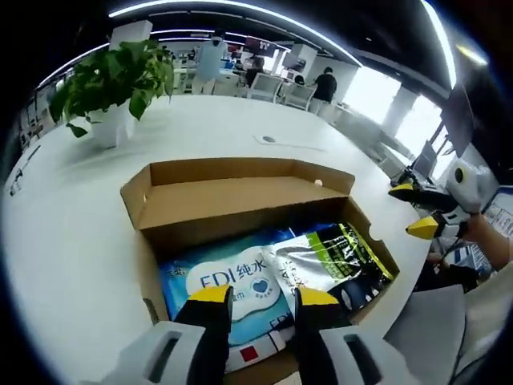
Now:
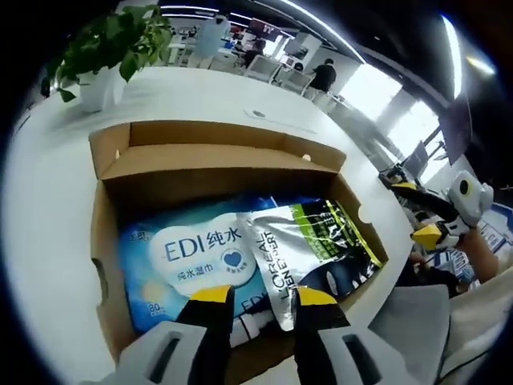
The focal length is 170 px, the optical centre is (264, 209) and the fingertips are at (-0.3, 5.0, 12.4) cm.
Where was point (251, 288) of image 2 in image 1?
[277, 309]
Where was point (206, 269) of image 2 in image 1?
[238, 296]
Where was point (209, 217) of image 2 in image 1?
[237, 252]
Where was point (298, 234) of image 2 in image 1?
[315, 260]
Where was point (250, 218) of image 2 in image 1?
[272, 250]
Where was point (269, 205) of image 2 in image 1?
[288, 236]
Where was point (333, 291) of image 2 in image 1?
[347, 306]
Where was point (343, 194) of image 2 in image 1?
[354, 216]
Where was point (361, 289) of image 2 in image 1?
[374, 301]
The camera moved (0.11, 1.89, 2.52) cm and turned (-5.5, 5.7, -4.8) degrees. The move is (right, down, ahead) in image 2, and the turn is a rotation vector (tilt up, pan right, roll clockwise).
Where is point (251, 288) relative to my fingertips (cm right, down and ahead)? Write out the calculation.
In image 1: (277, 309)
Lens distortion: too large to triangulate
Depth ~ 14.0 cm
Right of the camera ~ -1.2 cm
Down from the camera ~ 7.0 cm
From the fingertips = (right, down, depth) - fingertips = (-1.2, 7.0, 14.0) - (-0.3, 5.0, 12.4) = (-0.9, 2.0, 1.6) cm
Would closing now pinch that exact spot? no
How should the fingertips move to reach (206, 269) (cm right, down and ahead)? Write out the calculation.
In image 1: (238, 296)
Lens distortion: small
With the camera's turn undone = (238, 296) rotated by (5.5, -5.7, 4.8) degrees = (215, 275)
Parallax in x = 215 - 206 = 9 px, too small to triangulate
Depth ~ 13.4 cm
Right of the camera ~ -5.0 cm
Down from the camera ~ 5.1 cm
From the fingertips = (right, down, depth) - fingertips = (-5.0, 5.1, 13.4) - (-0.3, 5.0, 12.4) = (-4.7, 0.1, 1.0) cm
Would closing now pinch that exact spot? maybe
